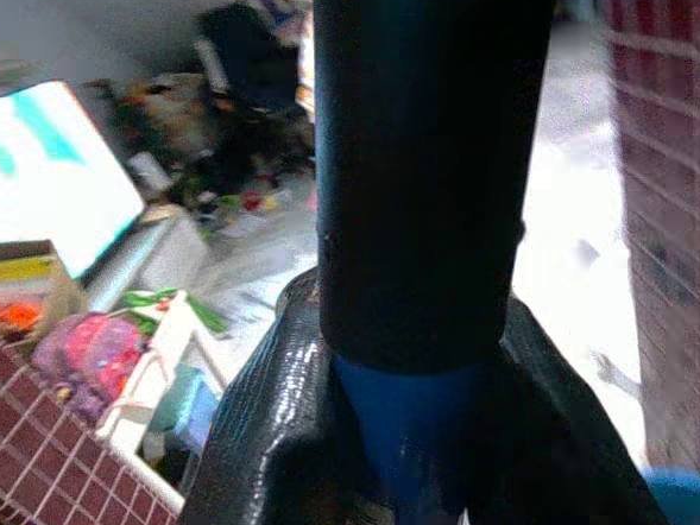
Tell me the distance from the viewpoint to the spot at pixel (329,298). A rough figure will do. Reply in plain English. The camera is 60mm from the spot at pixel (329,298).
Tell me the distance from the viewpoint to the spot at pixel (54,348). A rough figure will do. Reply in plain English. The camera is 940mm from the spot at pixel (54,348).
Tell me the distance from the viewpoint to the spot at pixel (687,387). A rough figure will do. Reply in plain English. The camera is 570mm from the spot at pixel (687,387).
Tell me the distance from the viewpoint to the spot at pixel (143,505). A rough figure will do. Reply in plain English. The camera is 854mm from the spot at pixel (143,505).
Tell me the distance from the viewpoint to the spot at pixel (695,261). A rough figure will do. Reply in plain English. The camera is 457mm from the spot at pixel (695,261).
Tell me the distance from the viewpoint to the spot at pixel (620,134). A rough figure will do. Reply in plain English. The camera is 531mm from the spot at pixel (620,134).
